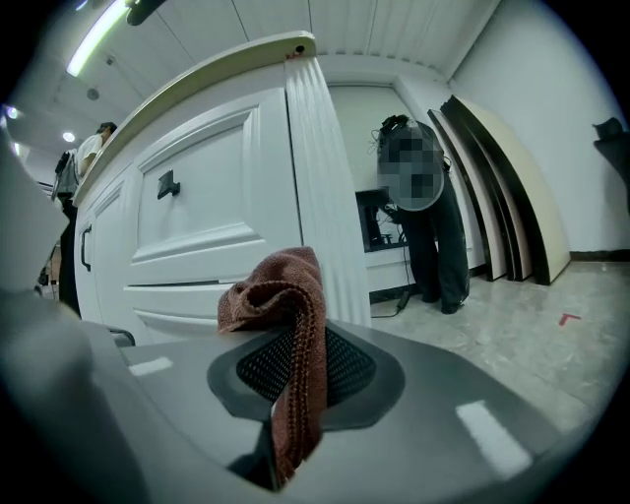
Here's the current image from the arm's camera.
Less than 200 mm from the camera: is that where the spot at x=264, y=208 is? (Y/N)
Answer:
Y
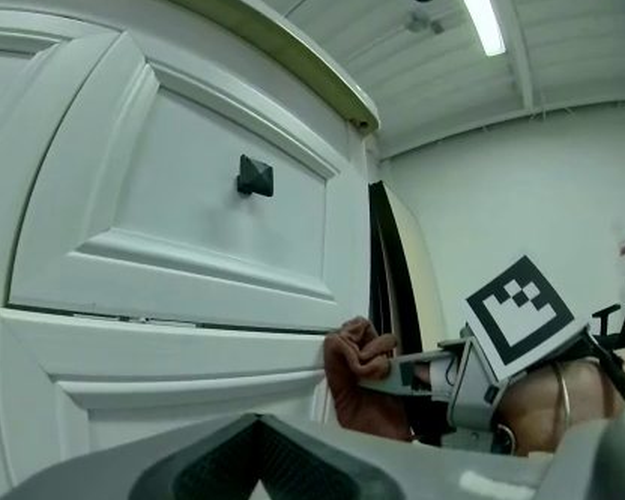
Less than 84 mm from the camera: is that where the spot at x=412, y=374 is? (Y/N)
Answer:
N
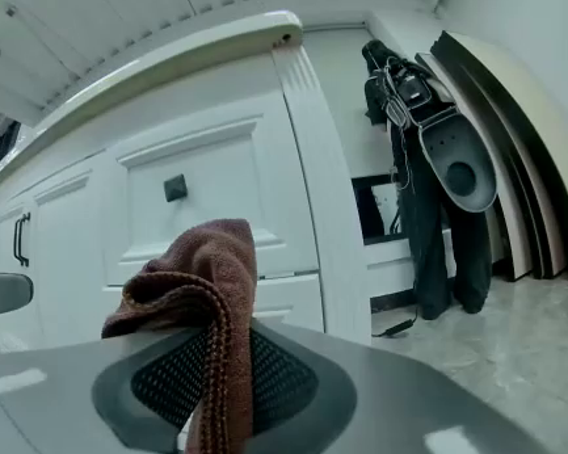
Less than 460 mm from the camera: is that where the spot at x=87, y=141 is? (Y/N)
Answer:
Y
